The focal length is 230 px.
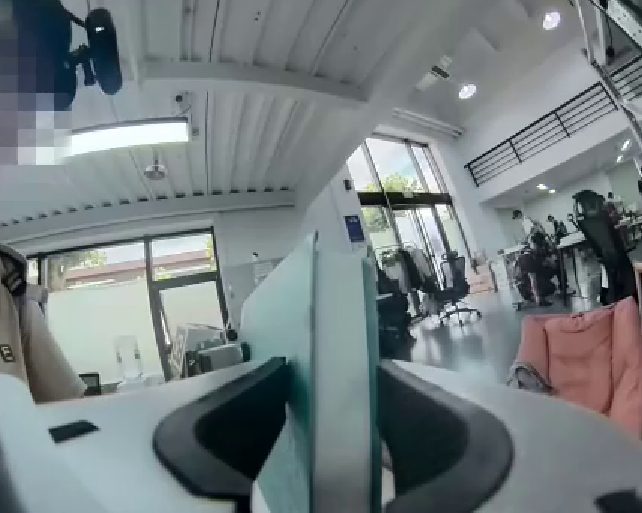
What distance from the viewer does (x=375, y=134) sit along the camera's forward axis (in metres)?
5.242

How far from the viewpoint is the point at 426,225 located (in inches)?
206.26

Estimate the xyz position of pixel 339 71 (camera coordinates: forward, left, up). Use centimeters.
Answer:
(150.9, -14.3, 149.7)

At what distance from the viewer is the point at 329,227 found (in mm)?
3660

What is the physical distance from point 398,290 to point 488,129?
19.363ft

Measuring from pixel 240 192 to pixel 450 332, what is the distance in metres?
3.705

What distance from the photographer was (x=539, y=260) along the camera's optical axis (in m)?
2.568

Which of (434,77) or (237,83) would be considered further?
(434,77)

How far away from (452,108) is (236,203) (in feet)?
22.314

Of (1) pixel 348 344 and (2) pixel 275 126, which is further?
(2) pixel 275 126

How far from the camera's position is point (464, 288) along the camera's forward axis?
3688 millimetres

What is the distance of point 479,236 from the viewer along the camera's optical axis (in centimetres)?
547.6

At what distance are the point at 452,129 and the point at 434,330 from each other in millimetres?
6116

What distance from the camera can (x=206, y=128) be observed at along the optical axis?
1756 millimetres

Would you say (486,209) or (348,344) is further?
(486,209)

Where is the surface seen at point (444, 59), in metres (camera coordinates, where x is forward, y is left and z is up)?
(3.765, -2.843, 4.553)

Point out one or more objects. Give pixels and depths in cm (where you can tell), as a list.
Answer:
- seat (588, 360)
- book (317, 398): 8.7 cm

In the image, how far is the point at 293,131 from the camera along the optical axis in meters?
2.133
